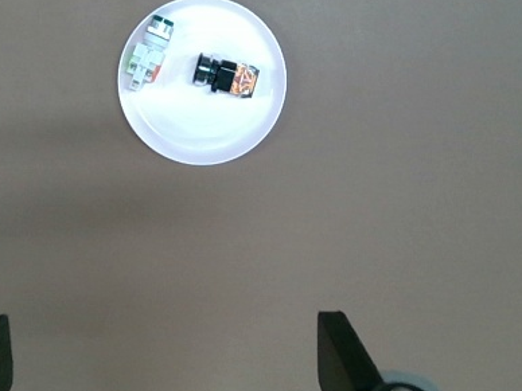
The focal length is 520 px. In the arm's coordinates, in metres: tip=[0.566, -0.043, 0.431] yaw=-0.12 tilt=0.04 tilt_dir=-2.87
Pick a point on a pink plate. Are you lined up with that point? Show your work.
Pink plate: pixel (201, 145)
Going straight down, the gripper lands at: (200, 135)
Offset right in the image ≈ 0.001 m
Offset up in the image ≈ -0.012 m
Image right, in the arm's axes = (cos(yaw), sin(yaw)) = (cos(-0.12), sin(-0.12)) = (0.993, -0.120)
Image up, in the arm's axes = (-sin(yaw), cos(yaw)) = (0.120, 0.993)
Move = offset right * image right + offset up * image up = 0.001 * (0.993, -0.120) + (-0.012) * (0.120, 0.993) = (0.000, -0.012) m
New position = tip + move = (0.566, -0.043) + (0.000, -0.012) = (0.566, -0.055) m
Length of the move = sqrt(0.000^2 + (-0.012)^2) = 0.012 m
Lined up (within 0.02 m)? 0.012 < 0.02, so yes
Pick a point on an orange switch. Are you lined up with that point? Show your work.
Orange switch: pixel (224, 75)
Going straight down, the gripper lands at: (200, 135)
Offset right in the image ≈ 0.027 m
Offset up in the image ≈ 0.068 m
Image right, in the arm's axes = (cos(yaw), sin(yaw)) = (cos(-0.12), sin(-0.12)) = (0.993, -0.120)
Image up, in the arm's axes = (-sin(yaw), cos(yaw)) = (0.120, 0.993)
Move = offset right * image right + offset up * image up = 0.027 * (0.993, -0.120) + 0.068 * (0.120, 0.993) = (0.035, 0.064) m
New position = tip + move = (0.566, -0.043) + (0.035, 0.064) = (0.601, 0.021) m
Length of the move = sqrt(0.035^2 + 0.064^2) = 0.073 m
Lined up (within 0.02 m)? 0.073 >= 0.02, so no
